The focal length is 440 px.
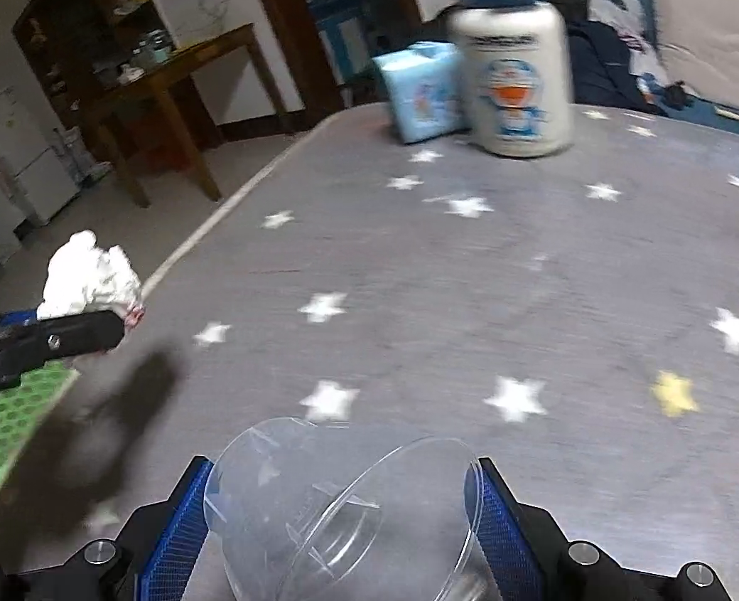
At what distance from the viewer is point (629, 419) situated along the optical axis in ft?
0.525

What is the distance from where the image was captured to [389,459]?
0.131m

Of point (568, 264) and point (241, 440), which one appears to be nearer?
point (241, 440)

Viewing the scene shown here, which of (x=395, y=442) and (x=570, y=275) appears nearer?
(x=395, y=442)

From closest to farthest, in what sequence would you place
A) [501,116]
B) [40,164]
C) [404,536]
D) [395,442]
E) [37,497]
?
[404,536]
[395,442]
[37,497]
[501,116]
[40,164]

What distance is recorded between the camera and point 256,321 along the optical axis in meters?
0.270

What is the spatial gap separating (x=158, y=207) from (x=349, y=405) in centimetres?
258.2

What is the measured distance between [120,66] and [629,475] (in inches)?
201.32

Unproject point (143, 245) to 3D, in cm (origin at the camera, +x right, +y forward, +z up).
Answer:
(-116.3, 205.7, 31.5)

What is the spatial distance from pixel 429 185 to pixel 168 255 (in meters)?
1.826

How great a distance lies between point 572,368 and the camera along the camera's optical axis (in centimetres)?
18.7

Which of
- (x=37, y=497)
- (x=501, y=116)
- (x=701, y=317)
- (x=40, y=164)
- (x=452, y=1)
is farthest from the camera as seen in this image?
(x=40, y=164)

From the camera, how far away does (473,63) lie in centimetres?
29.4

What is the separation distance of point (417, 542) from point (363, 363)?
11.8cm

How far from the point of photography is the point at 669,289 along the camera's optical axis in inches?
7.94

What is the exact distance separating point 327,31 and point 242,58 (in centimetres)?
77.3

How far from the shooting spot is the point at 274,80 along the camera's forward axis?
91.77 inches

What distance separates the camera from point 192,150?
1.938 metres

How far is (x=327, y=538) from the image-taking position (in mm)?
117

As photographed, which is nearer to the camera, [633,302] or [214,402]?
[633,302]

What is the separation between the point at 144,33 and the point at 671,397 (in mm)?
3647

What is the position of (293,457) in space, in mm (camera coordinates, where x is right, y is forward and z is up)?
(-26, 140, -53)

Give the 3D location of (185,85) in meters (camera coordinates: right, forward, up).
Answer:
(-1.242, 2.603, 1.537)
